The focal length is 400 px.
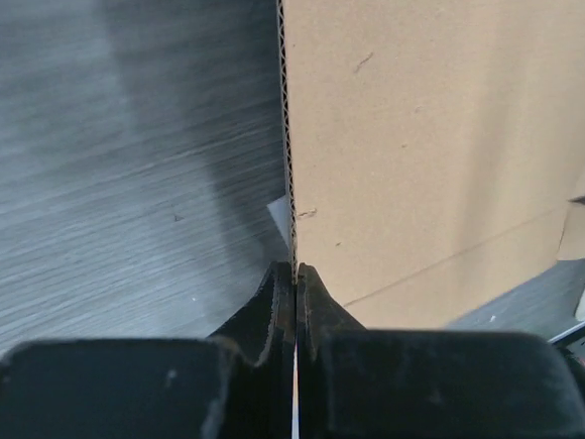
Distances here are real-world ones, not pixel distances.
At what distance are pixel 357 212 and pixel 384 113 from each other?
0.172ft

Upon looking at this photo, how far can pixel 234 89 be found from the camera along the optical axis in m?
0.165

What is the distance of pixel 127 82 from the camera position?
0.149m

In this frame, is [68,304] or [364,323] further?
[364,323]

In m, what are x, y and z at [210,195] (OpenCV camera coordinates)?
(-0.038, -0.011, 0.186)

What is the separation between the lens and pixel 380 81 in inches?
7.07

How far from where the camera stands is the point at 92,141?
0.155 meters

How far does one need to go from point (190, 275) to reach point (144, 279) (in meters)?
0.022

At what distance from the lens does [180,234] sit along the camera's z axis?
0.624 feet

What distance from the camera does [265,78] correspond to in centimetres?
16.8

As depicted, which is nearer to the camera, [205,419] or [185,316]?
[205,419]

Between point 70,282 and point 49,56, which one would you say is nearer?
point 49,56

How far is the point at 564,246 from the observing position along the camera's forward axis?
13.01 inches

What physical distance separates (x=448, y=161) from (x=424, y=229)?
4.4cm

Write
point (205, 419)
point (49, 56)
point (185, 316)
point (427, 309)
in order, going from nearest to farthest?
point (205, 419) → point (49, 56) → point (185, 316) → point (427, 309)

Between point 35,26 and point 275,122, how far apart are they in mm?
93

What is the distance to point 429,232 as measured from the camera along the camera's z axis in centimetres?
24.4

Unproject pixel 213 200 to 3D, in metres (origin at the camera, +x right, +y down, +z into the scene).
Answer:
(-0.037, -0.009, 0.188)

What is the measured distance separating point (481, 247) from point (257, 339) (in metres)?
0.247

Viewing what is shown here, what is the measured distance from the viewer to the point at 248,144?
18.0 centimetres

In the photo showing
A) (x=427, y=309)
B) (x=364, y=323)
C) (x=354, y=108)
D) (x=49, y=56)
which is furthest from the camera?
(x=427, y=309)

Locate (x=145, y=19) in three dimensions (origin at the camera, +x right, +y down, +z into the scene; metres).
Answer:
(-0.052, -0.071, 0.141)
